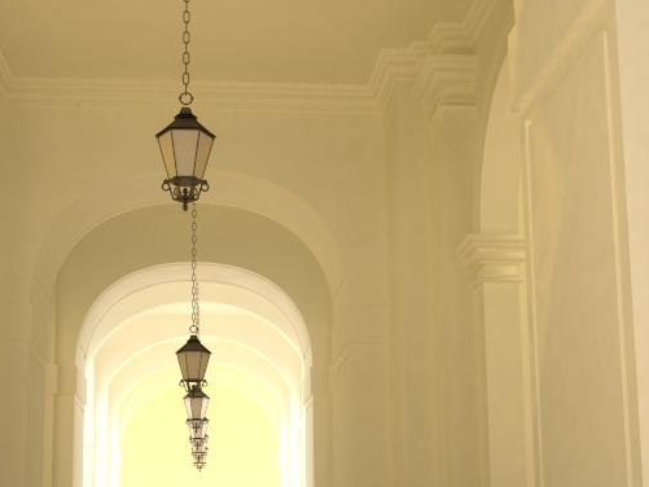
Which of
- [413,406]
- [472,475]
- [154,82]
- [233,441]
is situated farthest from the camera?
[233,441]

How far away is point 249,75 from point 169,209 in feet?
16.3

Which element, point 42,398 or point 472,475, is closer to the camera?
point 472,475

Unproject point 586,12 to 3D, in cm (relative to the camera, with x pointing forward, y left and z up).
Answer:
(499, -111, 98)

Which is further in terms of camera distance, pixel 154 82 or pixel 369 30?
pixel 154 82

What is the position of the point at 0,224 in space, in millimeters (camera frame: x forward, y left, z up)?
(12815, 3656, 206)

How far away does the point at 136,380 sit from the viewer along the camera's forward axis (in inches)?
1172

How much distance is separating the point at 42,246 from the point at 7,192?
0.73 meters

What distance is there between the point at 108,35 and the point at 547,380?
7985 mm

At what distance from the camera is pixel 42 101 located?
519 inches

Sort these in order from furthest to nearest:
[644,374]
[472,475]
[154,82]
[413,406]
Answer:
[154,82]
[413,406]
[472,475]
[644,374]

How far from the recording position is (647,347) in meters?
4.33

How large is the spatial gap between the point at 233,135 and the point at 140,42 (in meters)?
1.67

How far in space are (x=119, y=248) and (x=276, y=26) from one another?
6532 millimetres

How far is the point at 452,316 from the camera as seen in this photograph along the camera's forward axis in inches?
443

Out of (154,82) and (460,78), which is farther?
(154,82)

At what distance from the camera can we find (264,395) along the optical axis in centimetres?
3383

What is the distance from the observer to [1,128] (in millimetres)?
13108

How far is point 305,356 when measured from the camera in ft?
61.2

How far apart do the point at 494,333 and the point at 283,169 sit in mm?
3656

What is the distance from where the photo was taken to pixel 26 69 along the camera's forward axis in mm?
12881

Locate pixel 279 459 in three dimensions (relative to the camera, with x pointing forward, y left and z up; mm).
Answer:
(33360, 1351, -6427)

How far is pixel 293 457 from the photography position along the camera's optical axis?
2962 centimetres
